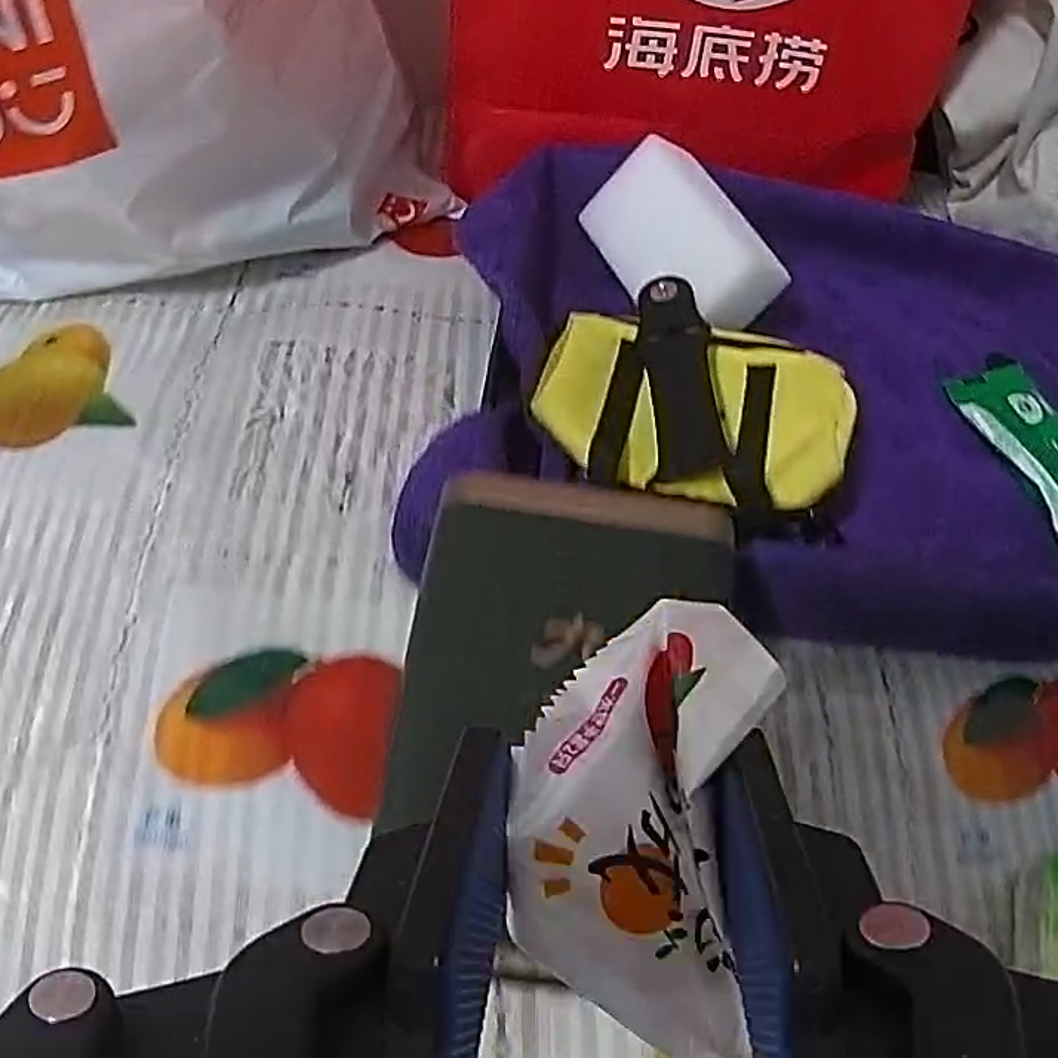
Operator: Where would you grab the green sachet @ (1055,476), its left or right side, to pull it in toward the middle of the image?
(1) right
(2) left
Robot: (2) left
Operator: Suppose the white sponge block @ (685,231) stays put and the green sachet @ (1055,476) is blown toward it. Would the green sachet @ (1055,476) drift to the right in the photo?
(1) yes
(2) no
Robot: (2) no
Operator: If a ripple spread out evenly in all directions from the camera, which object would it pass first, the white sponge block @ (685,231) or the white snack packet @ (655,832)?
(1) the white snack packet
(2) the white sponge block
Robot: (1) the white snack packet
